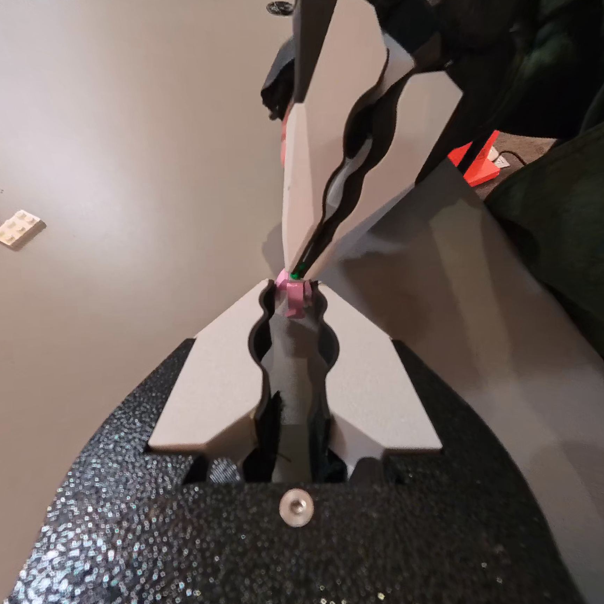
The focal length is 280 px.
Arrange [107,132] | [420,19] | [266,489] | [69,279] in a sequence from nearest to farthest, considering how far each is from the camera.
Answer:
1. [266,489]
2. [420,19]
3. [69,279]
4. [107,132]

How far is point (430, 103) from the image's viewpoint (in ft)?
0.403

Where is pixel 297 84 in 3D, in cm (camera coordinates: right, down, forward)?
(-0.2, -7.9, 10.7)

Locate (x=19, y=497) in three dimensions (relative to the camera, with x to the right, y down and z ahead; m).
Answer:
(-0.124, 0.086, 0.116)

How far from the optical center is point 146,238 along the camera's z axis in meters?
0.183

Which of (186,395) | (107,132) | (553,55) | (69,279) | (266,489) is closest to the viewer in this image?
(266,489)

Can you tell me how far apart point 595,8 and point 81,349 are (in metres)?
0.352

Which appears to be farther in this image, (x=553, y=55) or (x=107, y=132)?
(x=107, y=132)

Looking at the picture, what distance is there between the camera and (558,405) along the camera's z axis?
6.07 inches

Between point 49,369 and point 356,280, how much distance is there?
0.583ft

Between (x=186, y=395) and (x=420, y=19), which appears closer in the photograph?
(x=186, y=395)

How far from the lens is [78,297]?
0.160 meters

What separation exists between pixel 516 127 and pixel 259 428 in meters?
0.294

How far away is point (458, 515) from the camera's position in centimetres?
5.2

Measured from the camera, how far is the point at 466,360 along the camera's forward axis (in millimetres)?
162

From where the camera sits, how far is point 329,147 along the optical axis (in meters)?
0.114

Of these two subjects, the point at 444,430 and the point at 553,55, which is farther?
the point at 553,55

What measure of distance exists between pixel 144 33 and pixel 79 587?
424 millimetres

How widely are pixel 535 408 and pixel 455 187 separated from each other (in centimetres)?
16.3

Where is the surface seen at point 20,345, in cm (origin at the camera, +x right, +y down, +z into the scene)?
(-15.1, 2.4, 14.5)

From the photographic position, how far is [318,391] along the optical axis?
0.485ft

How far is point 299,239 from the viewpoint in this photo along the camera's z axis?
4.83 inches

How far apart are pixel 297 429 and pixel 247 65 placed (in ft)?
1.078
